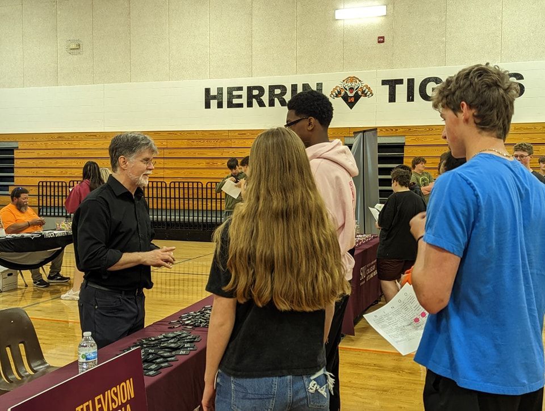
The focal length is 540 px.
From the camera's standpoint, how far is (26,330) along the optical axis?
291cm

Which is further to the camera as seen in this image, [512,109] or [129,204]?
[129,204]

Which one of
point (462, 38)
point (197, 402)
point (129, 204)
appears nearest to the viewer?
point (197, 402)

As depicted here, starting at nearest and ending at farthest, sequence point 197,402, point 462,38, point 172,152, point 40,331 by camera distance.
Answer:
point 197,402 < point 40,331 < point 462,38 < point 172,152

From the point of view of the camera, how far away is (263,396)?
1578 mm

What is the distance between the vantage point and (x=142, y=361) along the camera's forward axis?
85.4 inches

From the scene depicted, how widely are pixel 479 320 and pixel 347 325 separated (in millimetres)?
3753

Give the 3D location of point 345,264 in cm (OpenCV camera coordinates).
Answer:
(32, 26, 241)

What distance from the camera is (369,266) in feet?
20.1

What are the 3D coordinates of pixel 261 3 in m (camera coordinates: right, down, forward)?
(-0.24, -4.65, 12.45)

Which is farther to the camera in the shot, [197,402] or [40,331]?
[40,331]

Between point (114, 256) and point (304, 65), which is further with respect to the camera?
point (304, 65)

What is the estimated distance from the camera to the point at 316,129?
248 cm

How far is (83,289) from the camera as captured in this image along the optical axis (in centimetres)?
280

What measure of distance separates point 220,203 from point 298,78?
11.1 feet

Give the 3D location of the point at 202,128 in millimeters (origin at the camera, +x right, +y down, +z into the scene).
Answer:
(-1685, -1856, 13008)

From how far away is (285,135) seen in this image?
1658 mm

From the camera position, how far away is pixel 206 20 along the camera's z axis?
12.9 meters

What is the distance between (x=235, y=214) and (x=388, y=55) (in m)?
10.8

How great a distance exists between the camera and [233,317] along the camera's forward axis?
1637mm

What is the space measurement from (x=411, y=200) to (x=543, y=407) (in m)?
2.38

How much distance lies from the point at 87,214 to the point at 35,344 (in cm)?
86

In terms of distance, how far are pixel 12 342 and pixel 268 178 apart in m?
1.95
